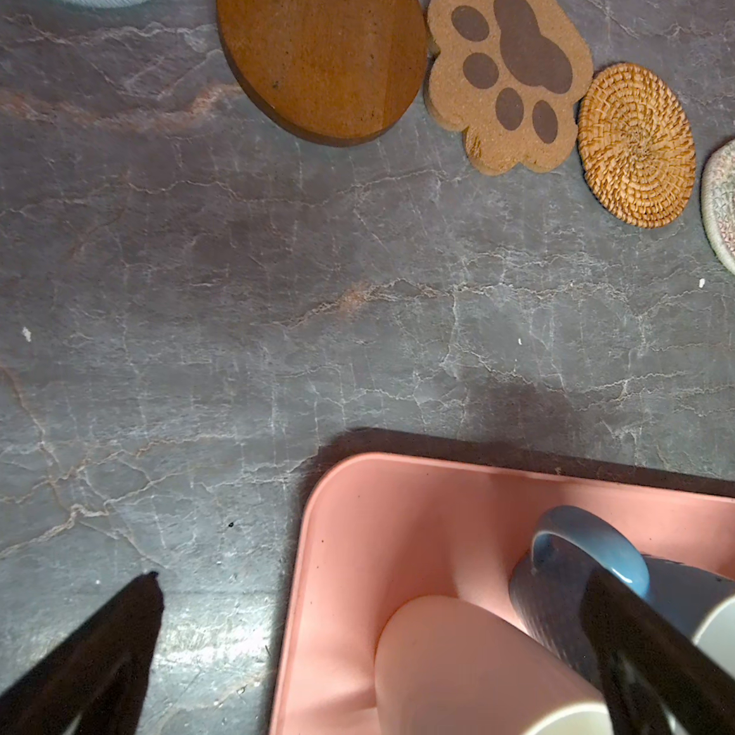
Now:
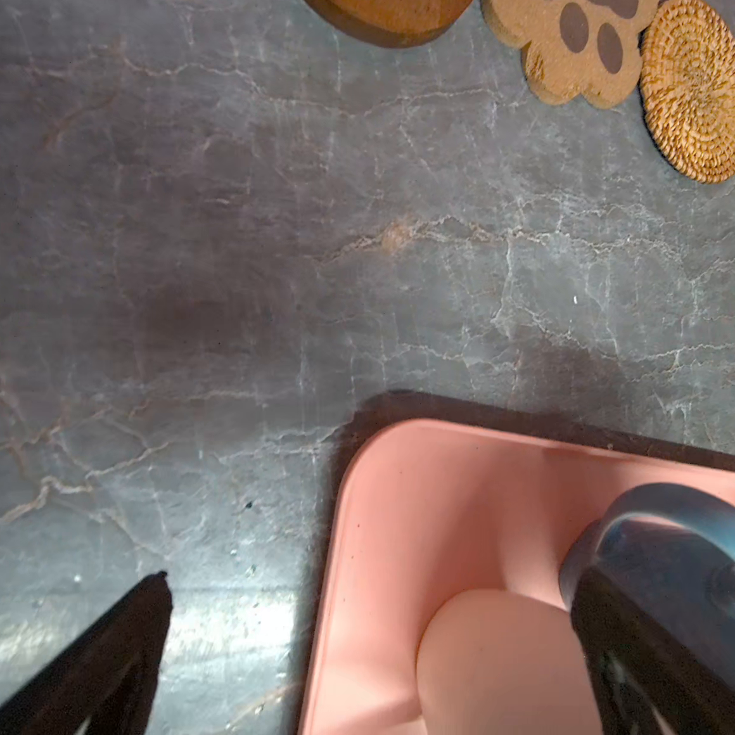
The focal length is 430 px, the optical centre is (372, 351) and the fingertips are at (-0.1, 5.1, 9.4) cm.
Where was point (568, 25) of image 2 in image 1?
[503, 107]
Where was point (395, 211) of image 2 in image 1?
[350, 280]
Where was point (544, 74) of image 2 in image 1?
[482, 152]
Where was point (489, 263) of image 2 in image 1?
[437, 316]
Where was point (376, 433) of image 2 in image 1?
[335, 464]
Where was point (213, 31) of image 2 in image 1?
[197, 153]
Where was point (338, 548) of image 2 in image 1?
[302, 560]
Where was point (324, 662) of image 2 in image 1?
[293, 655]
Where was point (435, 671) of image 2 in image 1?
[387, 666]
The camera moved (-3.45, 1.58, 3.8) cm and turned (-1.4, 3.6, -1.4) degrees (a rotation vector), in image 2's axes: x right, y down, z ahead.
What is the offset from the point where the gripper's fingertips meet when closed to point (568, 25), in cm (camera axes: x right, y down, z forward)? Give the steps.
Same point in image 1: (503, 107)
Lens distortion: small
Without the rotation = (503, 107) rotated by (1.4, -3.6, 1.4) degrees = (482, 100)
Shift in x = 482 - 568 = -86 px
Pixels from centre = 482 - 372 = 110 px
Depth = (focal length · move right - pixels from centre · move ahead) / shift = (430 · (-3.45) - 110 · 3.8) / (-86) = (-1483.5 - 418) / (-86) = -1901.5 / (-86) = 22.1 cm
Right of the camera ≈ 10.1 cm
Down from the camera ≈ -15.8 cm
From the fingertips = (right, down, depth) - fingertips = (10.1, -15.8, 22.1) - (-0.1, 5.1, 9.4) = (10.2, -20.9, 12.7) cm
Between the fingers? no
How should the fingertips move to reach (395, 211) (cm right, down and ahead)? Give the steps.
Same point in image 1: (350, 280)
Lens distortion: small
Without the rotation = (350, 280) rotated by (1.4, -3.6, 1.4) degrees = (325, 268)
Shift in x = 325 - 395 = -70 px
Pixels from centre = 325 - 372 = -47 px
Depth = (focal length · move right - pixels from centre · move ahead) / shift = (430 · (-3.45) - (-47) · 3.8) / (-70) = (-1483.5 - (-178.6)) / (-70) = -1304.9 / (-70) = 18.6 cm
Right of the camera ≈ 1.0 cm
Down from the camera ≈ -5.7 cm
From the fingertips = (right, down, depth) - fingertips = (1.0, -5.7, 18.6) - (-0.1, 5.1, 9.4) = (1.1, -10.8, 9.2) cm
Between the fingers? no
